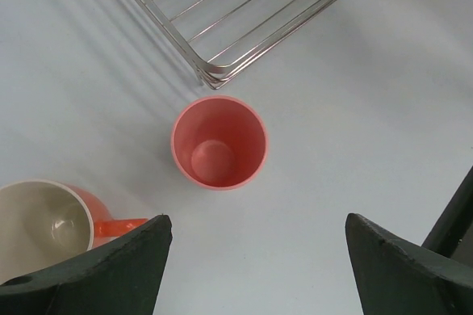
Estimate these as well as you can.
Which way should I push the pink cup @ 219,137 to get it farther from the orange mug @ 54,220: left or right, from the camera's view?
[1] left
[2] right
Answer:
[2] right
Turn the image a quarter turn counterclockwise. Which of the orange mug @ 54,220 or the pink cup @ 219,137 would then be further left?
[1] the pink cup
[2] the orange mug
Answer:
[1] the pink cup
